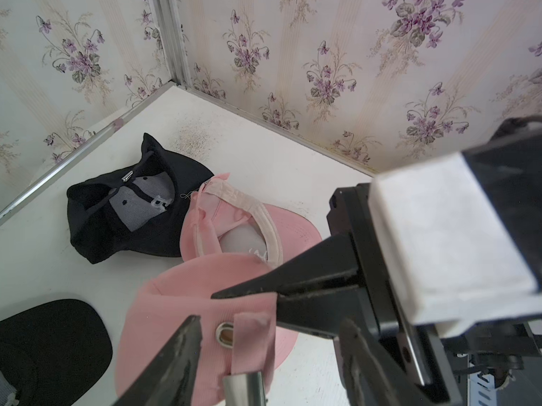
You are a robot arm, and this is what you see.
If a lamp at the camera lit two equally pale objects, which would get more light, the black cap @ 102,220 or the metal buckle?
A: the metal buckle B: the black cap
A: the metal buckle

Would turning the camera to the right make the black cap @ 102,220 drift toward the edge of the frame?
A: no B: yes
B: yes

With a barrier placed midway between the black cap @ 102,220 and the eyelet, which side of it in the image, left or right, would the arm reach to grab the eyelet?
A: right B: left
A: right

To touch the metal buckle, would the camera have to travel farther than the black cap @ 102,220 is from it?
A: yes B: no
B: no

